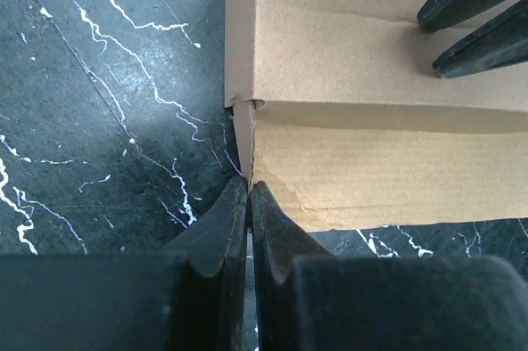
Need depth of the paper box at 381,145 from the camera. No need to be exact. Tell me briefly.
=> Looks like 18 centimetres.
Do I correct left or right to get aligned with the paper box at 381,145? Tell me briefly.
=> Hmm, right.
